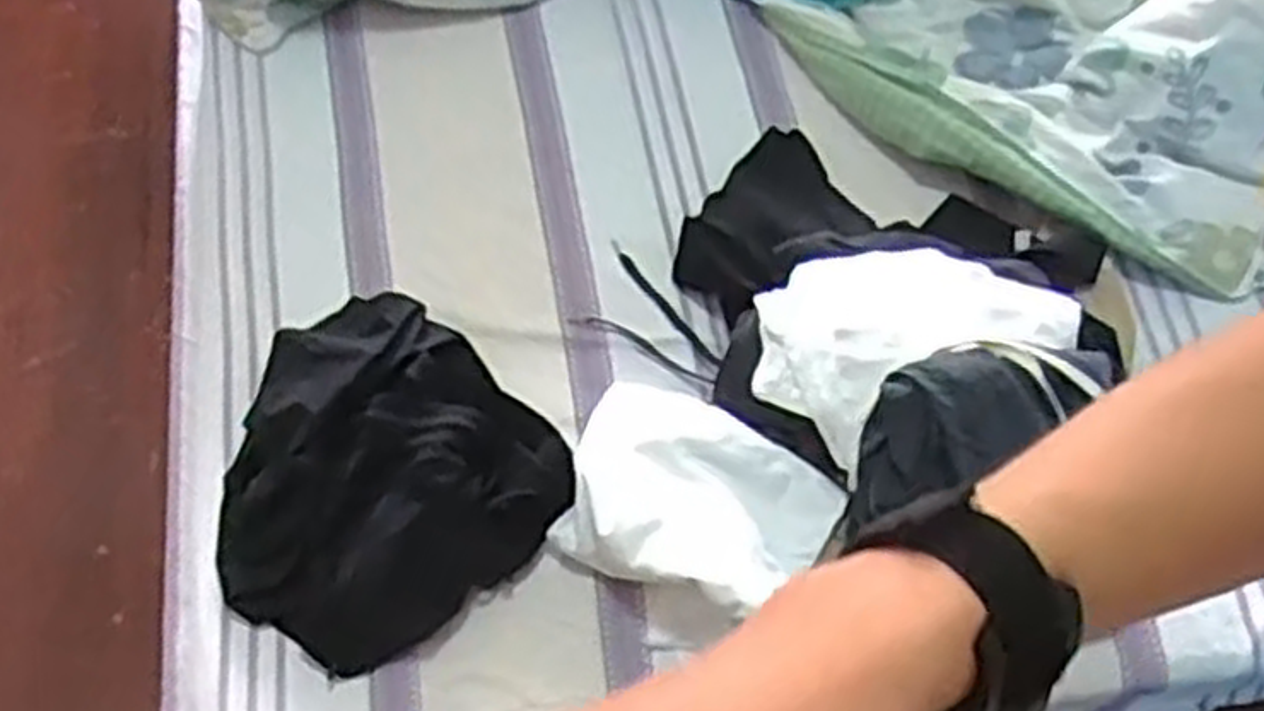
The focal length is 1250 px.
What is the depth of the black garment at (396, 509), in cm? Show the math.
Edge pixels: (480, 356), (228, 610)
True span ≈ 32.4 cm
Span in pixels = √((480 − 228)² + (610 − 356)²) = 358 px
Depth = focal length × true span / span in pixels = 1250 × 32.4 / 358 = 113.1 cm
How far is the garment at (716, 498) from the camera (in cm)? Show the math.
Edge pixels: (573, 449), (822, 552)
True span ≈ 23.8 cm
Span in pixels = √((822 − 573)² + (552 − 449)²) = 269 px
Depth = focal length × true span / span in pixels = 1250 × 23.8 / 269 = 110.6 cm
